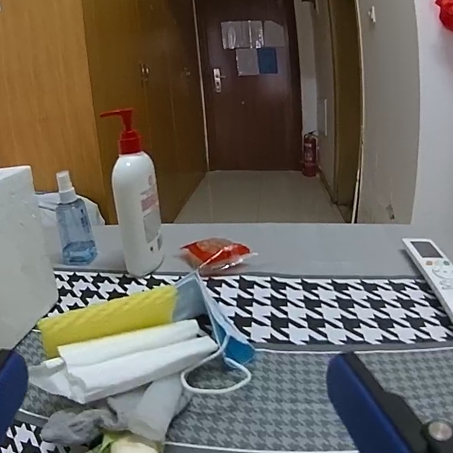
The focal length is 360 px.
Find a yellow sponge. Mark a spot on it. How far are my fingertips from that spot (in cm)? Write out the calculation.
Where the fingertips would meet: pixel (179, 349), depth ≈ 12.9 cm
Yellow sponge: pixel (141, 309), depth ≈ 28.7 cm
Forward = object depth - fingertip depth = 28.7 - 12.9 = 15.8 cm
Right of the fingertips ≈ -2.9 cm
Down from the fingertips ≈ 1.2 cm
Total distance = √(forward² + right² + down²) = √(15.8² + (-2.9)² + 1.2²) = 16.1 cm
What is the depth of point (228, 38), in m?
3.27
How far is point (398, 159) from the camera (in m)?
1.27
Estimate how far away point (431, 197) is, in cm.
110.8
